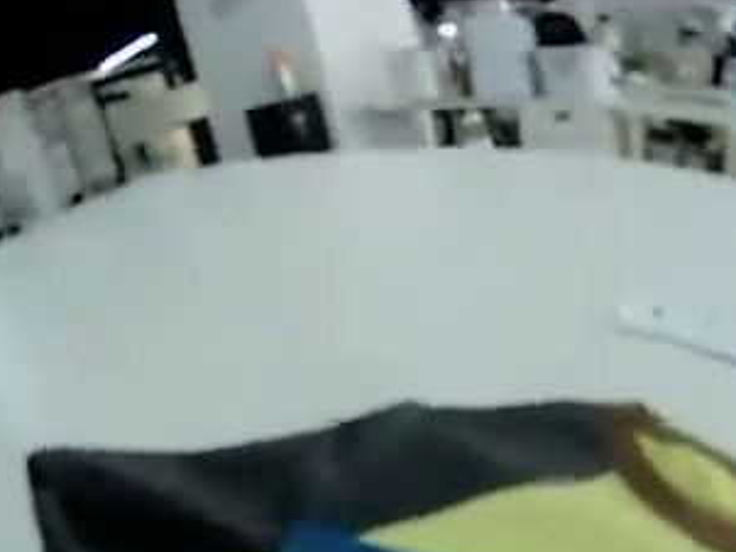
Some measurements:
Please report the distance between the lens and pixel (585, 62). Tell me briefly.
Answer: I'd estimate 192.3cm.
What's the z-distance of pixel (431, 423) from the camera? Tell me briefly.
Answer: Estimated at 22.6cm.
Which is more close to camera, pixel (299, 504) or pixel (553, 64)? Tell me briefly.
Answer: The closer one is pixel (299, 504).
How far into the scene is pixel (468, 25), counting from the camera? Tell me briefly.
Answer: Estimated at 207.4cm.
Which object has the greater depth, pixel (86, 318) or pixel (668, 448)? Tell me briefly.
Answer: Pixel (86, 318) is further.
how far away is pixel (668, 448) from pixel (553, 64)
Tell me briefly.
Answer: Around 216.3cm, point to point.
